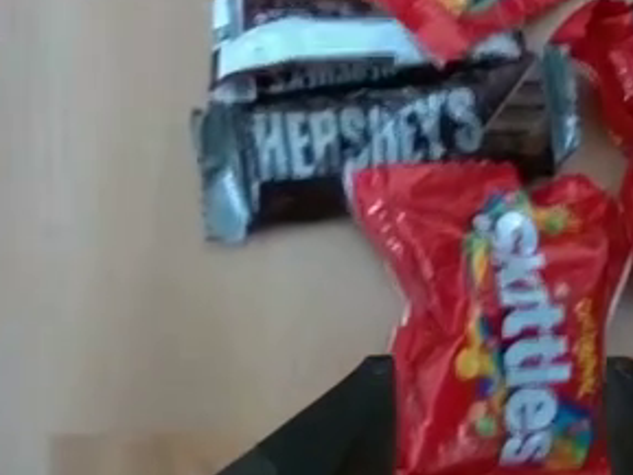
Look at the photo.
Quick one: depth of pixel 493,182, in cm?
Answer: Its depth is about 15.3 cm.
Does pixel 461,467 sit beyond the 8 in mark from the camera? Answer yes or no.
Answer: No.
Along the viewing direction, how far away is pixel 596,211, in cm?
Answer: About 15.0 cm from the camera.
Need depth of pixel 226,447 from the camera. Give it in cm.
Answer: I'd say 15.8 cm.
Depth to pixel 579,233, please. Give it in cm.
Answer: Looks like 14.6 cm.
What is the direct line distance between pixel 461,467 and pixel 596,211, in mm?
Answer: It comes to 63 mm.
